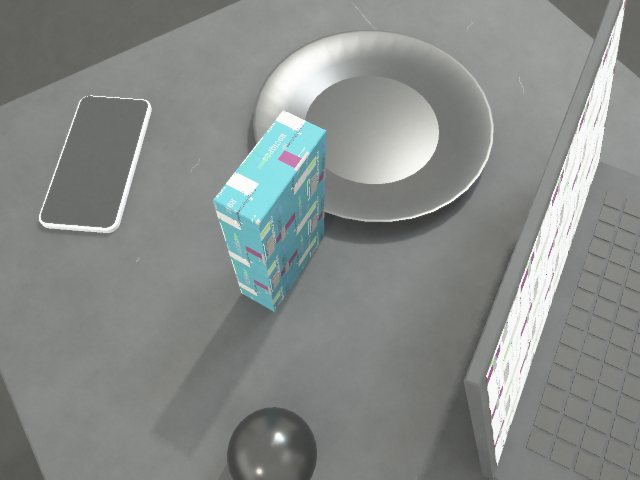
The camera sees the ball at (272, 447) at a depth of 401 mm.
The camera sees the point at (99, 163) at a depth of 577 mm.
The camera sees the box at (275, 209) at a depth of 386 mm.
